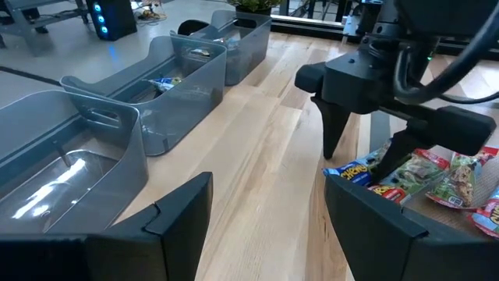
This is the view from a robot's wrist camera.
Measured along the approach axis, the fingertips are short of the blue bar near (352,169) by 16.1 cm.
To center on the blue bar near (352,169), the arm must translate right.
